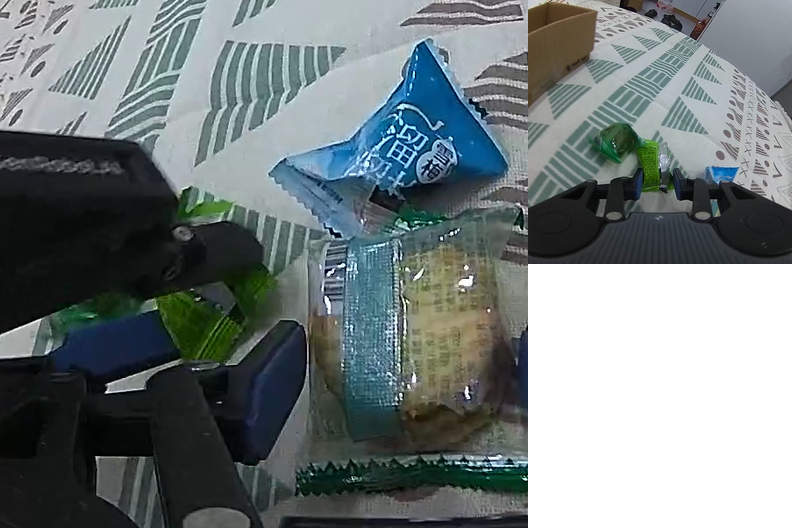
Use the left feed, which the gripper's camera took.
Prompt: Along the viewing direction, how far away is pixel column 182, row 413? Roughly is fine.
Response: 0.09 metres.

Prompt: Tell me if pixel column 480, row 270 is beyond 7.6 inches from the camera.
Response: no

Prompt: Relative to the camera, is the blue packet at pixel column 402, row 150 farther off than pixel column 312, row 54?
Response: no

